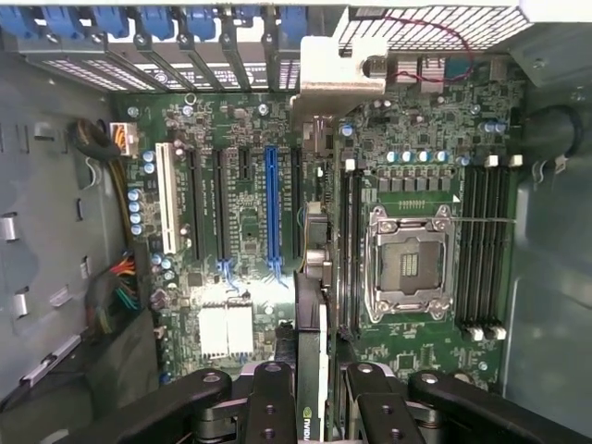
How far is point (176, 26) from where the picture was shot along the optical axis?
6.59 inches

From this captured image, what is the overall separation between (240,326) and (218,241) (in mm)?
76

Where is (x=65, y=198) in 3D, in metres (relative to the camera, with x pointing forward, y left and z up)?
(0.220, 0.140, 0.017)

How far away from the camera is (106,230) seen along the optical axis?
0.269 metres

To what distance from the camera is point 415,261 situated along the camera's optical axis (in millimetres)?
310

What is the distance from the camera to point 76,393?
0.188m

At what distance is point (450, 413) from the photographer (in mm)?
91

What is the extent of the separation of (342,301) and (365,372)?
0.685ft

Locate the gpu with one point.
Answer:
(310, 305)

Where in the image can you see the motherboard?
(250,213)

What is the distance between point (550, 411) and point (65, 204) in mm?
371

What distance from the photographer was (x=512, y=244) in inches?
12.29

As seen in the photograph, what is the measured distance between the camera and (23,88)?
0.183 m

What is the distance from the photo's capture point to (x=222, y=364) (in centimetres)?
31.8

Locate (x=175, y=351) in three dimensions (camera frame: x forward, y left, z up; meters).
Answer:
(0.314, 0.104, -0.109)

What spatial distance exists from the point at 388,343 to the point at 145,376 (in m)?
0.202

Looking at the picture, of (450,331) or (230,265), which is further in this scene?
(450,331)

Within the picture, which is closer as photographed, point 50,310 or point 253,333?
point 50,310
